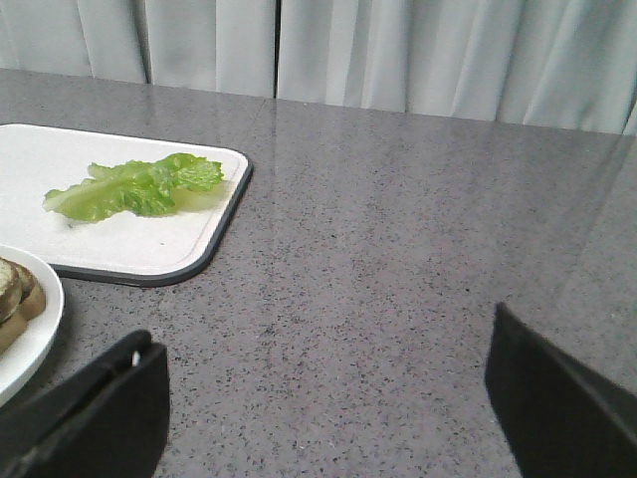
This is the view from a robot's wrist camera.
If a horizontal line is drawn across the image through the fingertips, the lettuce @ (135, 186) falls above it.
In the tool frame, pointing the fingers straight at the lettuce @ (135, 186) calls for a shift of 17 cm to the left and 5 cm down.
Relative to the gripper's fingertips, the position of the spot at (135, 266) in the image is higher.
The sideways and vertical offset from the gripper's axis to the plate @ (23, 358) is 18 cm to the left and 11 cm down.
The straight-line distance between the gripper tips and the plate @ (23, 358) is 26 cm.
